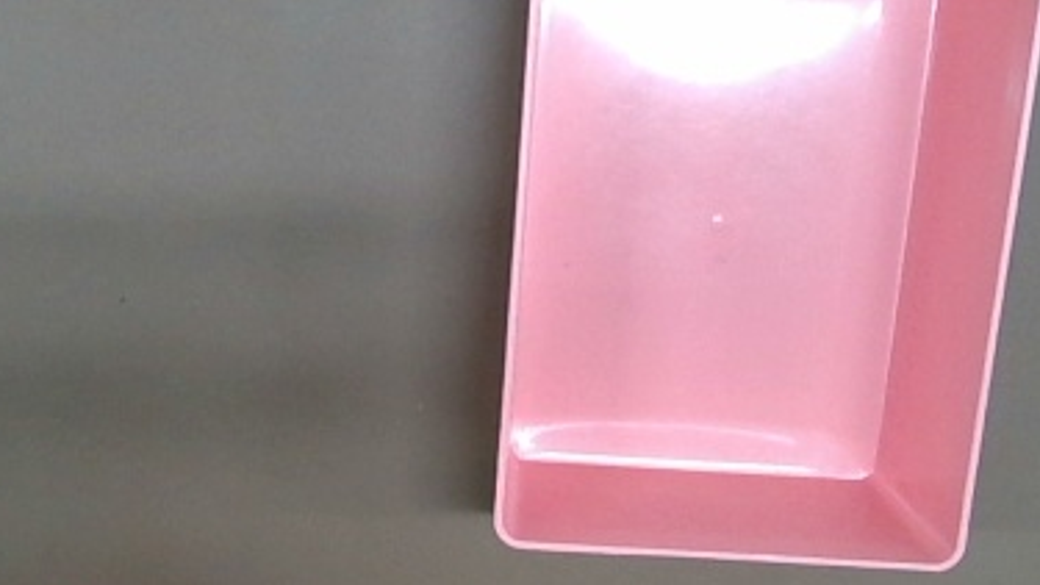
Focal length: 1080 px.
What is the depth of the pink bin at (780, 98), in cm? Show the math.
Physical span ≈ 25.5 cm
Edge pixels: (516, 217), (1009, 252)
Apparent span = √((1009 - 516)² + (252 - 217)²) = 494 px
Distance from the camera = focal length · physical span / apparent span = 1080 · 25.5 / 494 = 55.7 cm
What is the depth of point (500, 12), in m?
0.594
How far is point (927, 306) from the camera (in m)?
0.582
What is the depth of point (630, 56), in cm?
59.7
